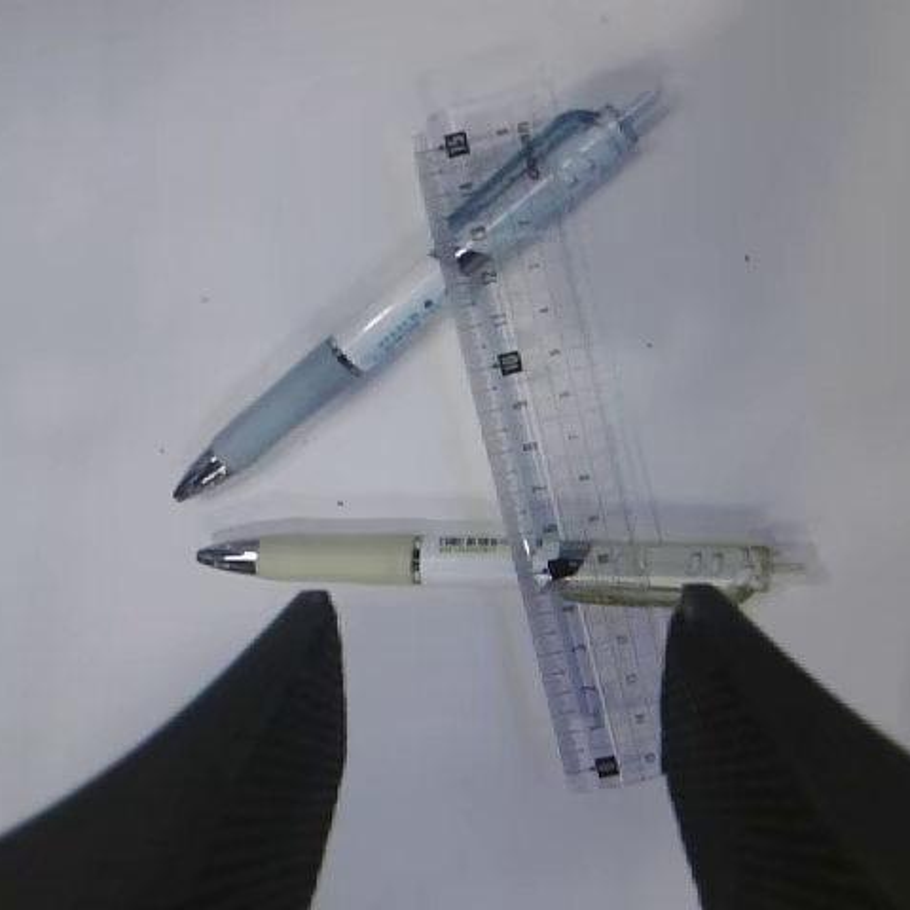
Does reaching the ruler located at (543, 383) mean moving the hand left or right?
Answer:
right
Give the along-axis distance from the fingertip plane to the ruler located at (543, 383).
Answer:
10.9 cm
